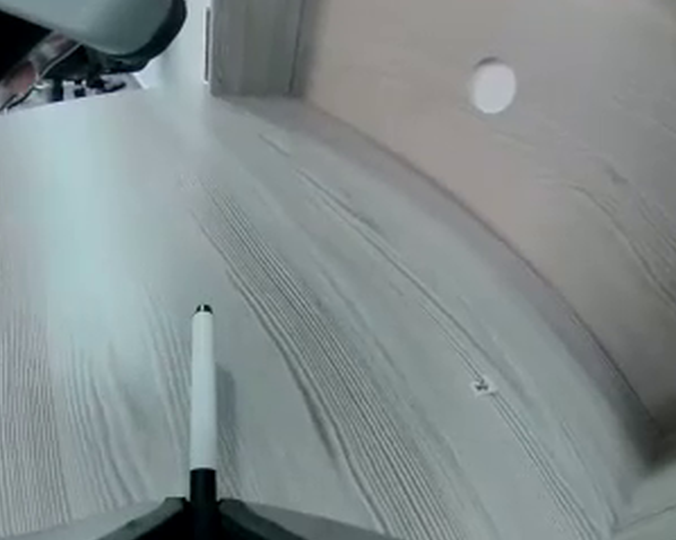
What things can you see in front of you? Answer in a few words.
A marker, a wood-grain surface, a panel with a round hole
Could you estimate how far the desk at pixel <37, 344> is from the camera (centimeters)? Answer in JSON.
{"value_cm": 12}
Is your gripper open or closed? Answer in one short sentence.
It is closed around the end of a marker.
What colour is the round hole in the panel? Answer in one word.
White
